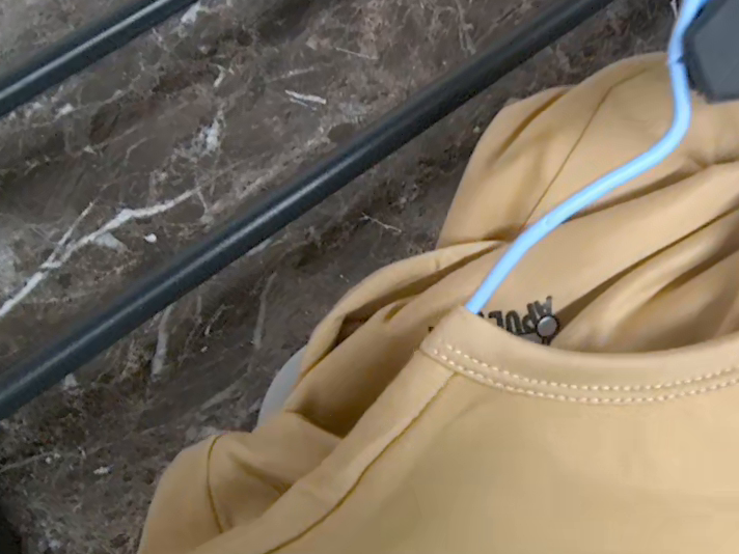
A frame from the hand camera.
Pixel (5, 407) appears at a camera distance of 35.7 cm.
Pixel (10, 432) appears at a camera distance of 38.4 cm.
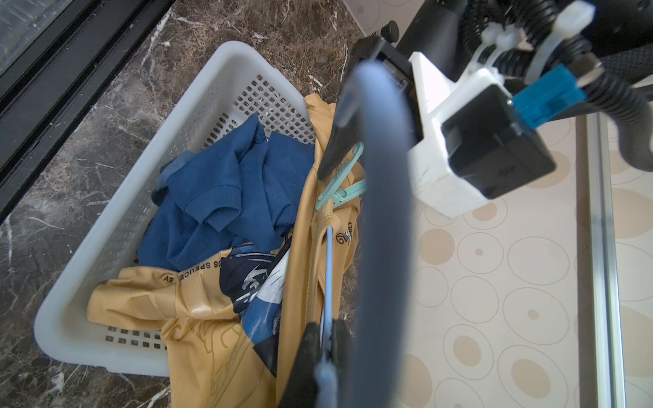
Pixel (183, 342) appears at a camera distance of 24.3 cm.
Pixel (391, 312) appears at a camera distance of 4.7 cm.
